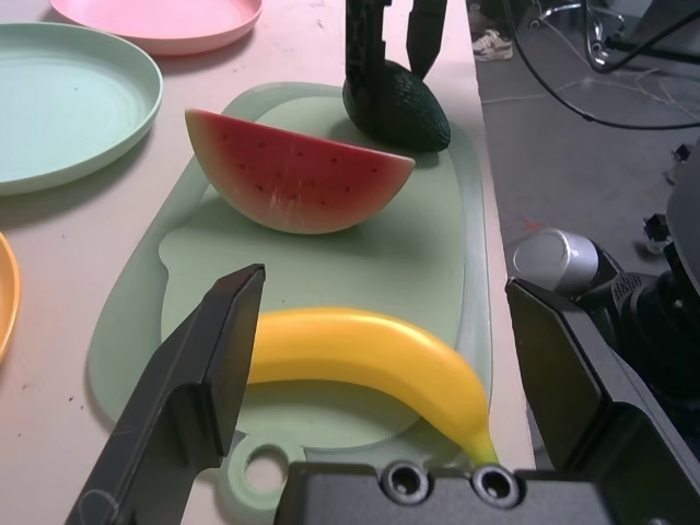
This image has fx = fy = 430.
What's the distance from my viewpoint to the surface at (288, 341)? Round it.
It's roughly 8 inches from the lens.
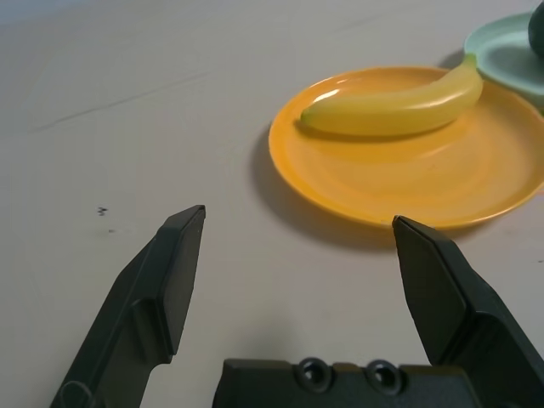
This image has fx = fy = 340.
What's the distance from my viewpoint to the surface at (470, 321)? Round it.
It's roughly 3 inches from the lens.
